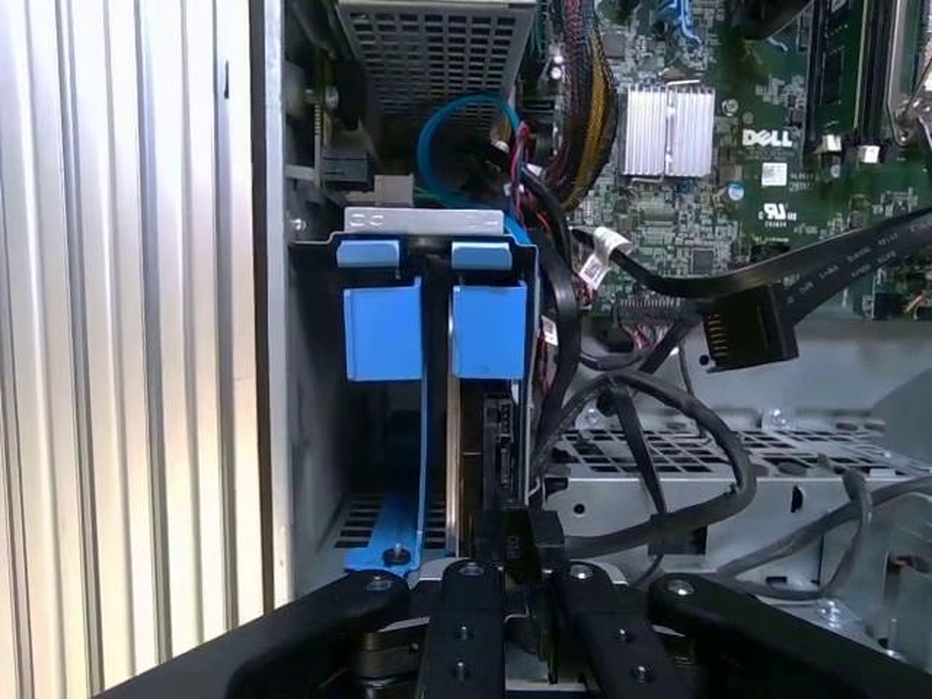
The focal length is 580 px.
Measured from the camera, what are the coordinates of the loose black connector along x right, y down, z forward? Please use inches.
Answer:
[2.0, -0.2, 4.0]
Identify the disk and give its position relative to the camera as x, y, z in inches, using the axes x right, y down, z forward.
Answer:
[0.3, -0.2, 6.4]
